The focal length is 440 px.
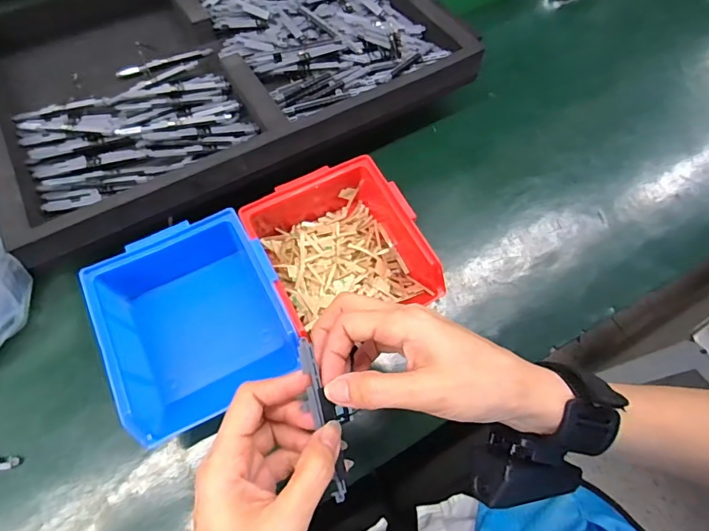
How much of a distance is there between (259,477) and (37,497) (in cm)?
18.6

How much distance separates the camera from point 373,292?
1.167 ft

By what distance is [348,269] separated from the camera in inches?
13.95

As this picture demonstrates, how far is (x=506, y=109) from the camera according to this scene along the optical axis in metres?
0.489

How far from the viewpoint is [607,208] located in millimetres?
442

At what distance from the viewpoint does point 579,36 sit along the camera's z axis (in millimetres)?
537

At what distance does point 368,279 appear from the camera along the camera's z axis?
0.361 metres

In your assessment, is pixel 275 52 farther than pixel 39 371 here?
Yes

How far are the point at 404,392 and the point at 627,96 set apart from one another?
0.471m

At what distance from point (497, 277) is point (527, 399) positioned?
0.184 meters

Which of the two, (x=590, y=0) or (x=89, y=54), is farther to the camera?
(x=590, y=0)

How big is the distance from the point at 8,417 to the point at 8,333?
0.064 m

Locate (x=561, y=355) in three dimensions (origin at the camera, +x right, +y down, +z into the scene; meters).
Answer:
(0.505, 0.218, 1.087)

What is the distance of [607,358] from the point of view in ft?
3.601

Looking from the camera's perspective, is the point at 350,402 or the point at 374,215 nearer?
the point at 350,402

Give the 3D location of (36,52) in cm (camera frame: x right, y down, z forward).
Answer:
(-32.5, -21.8, 42.7)

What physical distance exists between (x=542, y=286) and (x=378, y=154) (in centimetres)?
20.0

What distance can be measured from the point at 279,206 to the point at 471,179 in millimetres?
197

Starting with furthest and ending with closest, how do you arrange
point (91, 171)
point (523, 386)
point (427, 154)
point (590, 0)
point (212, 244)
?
point (590, 0) → point (427, 154) → point (212, 244) → point (91, 171) → point (523, 386)

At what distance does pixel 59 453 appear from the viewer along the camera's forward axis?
0.325 m

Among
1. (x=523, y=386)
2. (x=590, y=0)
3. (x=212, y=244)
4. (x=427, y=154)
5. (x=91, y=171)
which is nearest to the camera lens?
(x=523, y=386)

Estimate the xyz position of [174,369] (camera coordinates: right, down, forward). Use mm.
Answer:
(-146, 83, 353)

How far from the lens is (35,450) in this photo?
32.6 cm
